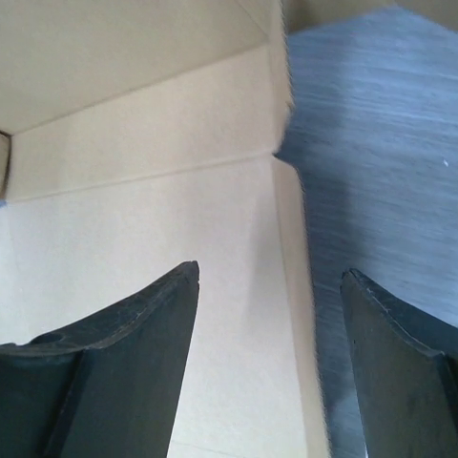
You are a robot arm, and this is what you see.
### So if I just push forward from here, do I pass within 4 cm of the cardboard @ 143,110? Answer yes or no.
No.

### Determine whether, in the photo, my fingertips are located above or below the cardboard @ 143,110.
Below.

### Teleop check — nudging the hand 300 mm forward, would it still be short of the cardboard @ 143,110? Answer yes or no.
No.

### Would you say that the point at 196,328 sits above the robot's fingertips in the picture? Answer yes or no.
No.

